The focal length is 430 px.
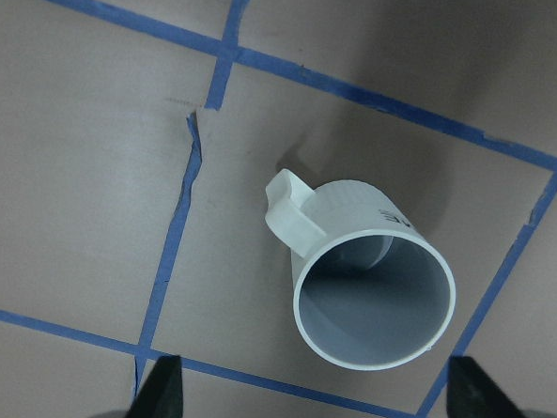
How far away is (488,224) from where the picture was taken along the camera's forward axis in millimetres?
291

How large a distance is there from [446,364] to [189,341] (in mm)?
198

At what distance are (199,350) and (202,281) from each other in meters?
0.060

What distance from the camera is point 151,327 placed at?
32.0cm

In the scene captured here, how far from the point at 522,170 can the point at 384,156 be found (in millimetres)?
91

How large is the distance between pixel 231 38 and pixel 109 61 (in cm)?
7.2

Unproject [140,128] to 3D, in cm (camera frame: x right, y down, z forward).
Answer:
(-8.4, -4.9, 26.4)

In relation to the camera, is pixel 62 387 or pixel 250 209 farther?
pixel 62 387

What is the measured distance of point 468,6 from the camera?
242 mm

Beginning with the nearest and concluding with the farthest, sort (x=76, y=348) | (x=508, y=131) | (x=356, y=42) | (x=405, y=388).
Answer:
(x=356, y=42) < (x=508, y=131) < (x=76, y=348) < (x=405, y=388)

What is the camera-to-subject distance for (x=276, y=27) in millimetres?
244

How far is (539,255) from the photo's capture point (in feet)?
0.990

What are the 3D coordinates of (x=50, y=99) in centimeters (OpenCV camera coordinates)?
(-13.5, -6.5, 25.7)

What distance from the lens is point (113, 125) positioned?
10.35 inches

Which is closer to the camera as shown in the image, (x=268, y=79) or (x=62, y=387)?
(x=268, y=79)

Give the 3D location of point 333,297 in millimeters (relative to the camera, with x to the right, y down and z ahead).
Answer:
(36, 58, 285)

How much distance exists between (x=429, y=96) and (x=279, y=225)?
0.407 feet

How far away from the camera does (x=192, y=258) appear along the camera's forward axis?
0.972 ft

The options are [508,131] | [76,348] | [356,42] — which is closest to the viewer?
[356,42]

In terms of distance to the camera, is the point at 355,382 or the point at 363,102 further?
the point at 355,382

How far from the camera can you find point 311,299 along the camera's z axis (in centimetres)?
27.4

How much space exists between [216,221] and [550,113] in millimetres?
219

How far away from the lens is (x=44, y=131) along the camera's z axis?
0.264 m
